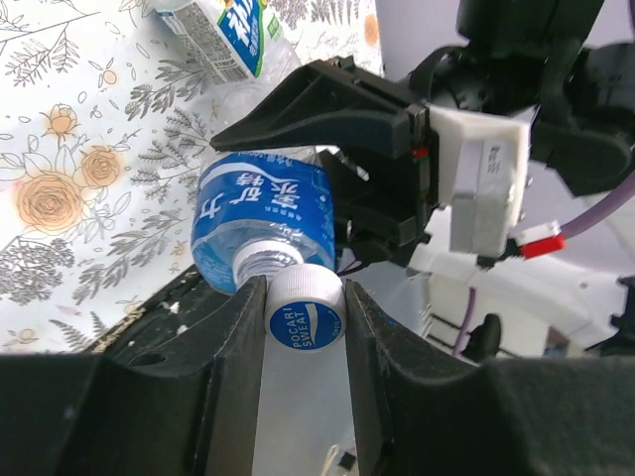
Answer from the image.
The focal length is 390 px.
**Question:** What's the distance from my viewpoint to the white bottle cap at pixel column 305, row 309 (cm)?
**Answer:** About 12.8 cm

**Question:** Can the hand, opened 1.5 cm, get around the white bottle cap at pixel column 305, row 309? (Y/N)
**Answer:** N

